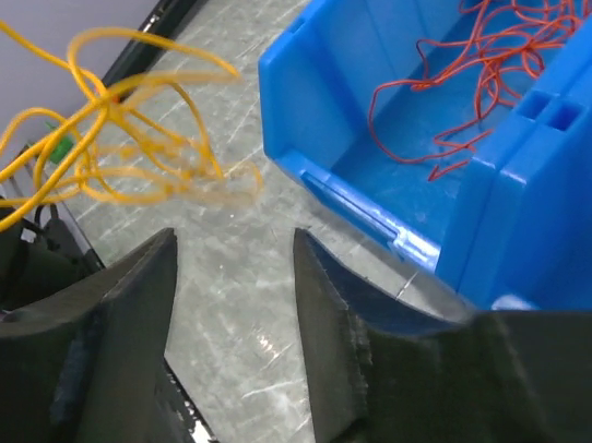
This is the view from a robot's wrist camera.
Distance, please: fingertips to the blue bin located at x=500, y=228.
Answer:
approximately 4.0 inches
